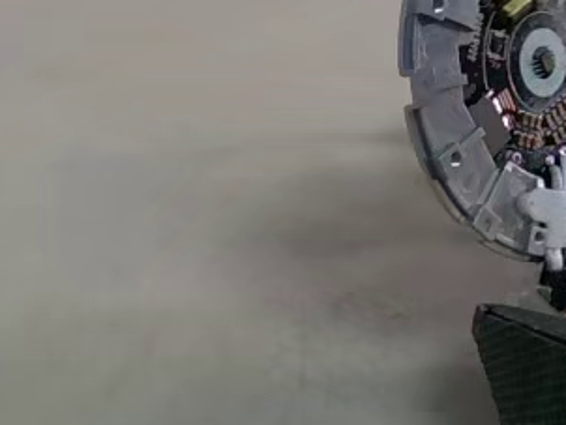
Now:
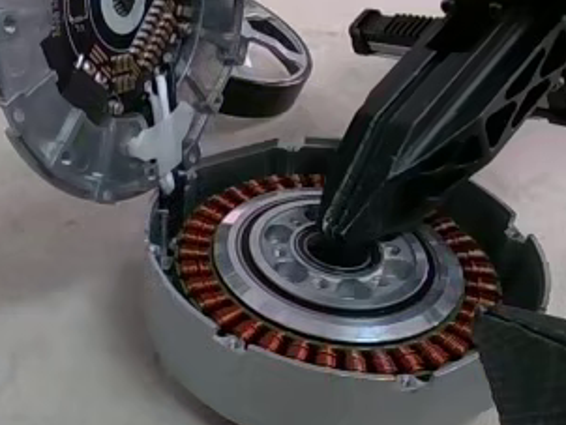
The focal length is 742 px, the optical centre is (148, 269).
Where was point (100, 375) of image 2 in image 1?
out of view
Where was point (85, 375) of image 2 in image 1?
out of view
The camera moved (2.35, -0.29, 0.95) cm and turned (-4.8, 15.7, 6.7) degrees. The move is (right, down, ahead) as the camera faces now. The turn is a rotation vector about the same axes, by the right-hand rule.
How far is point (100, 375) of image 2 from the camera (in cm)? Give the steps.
Same point in image 1: out of view, so can't triangulate
Depth by eye ≈ 16.7 cm
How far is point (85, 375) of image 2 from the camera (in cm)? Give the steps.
Same point in image 1: out of view, so can't triangulate
Depth by eye ≈ 16.7 cm
